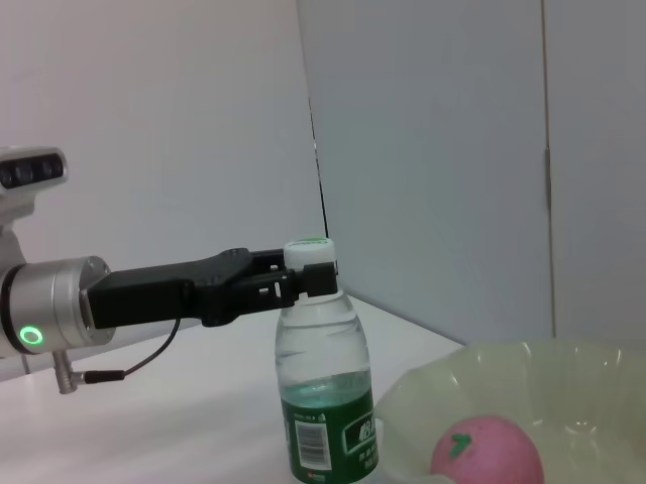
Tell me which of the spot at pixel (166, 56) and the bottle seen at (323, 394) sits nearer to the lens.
the bottle seen at (323, 394)

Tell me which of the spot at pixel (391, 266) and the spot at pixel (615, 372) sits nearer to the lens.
the spot at pixel (615, 372)

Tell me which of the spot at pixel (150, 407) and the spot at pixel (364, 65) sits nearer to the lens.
the spot at pixel (150, 407)

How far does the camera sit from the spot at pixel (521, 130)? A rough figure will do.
498mm

